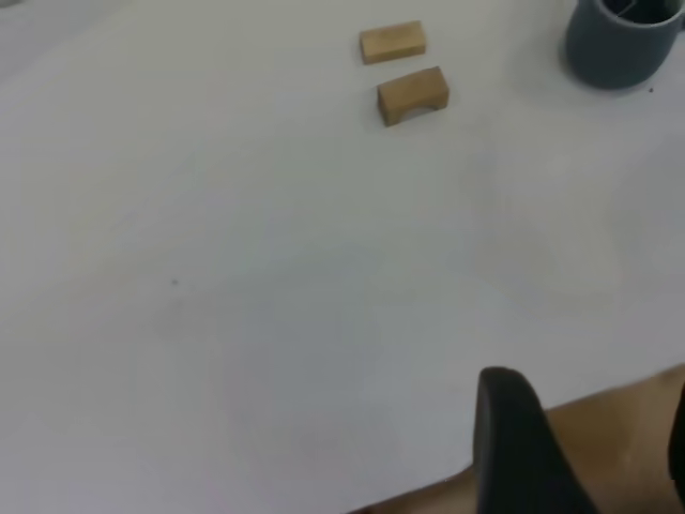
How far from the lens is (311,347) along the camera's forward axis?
1.830 ft

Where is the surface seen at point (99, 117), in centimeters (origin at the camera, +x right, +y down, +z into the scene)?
(-25.0, -14.7, 65.8)

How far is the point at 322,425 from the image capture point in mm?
533

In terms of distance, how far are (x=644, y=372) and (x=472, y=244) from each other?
17.3cm

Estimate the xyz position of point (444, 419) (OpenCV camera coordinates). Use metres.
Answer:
(0.076, 0.124, 0.528)

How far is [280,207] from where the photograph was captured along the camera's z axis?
0.609 meters

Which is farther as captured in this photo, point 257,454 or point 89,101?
point 89,101

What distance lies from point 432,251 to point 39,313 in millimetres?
353

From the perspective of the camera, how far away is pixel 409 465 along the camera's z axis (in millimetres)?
517

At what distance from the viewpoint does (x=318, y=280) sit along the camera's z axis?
58.0cm

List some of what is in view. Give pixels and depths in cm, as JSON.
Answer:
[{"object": "cup", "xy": [621, 48], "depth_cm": 58.2}]

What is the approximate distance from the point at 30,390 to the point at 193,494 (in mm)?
169

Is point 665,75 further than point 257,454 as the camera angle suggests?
Yes

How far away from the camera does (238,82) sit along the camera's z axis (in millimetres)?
663

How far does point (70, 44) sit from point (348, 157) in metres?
0.326

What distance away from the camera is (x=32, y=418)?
21.65 inches

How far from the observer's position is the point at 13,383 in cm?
56.3
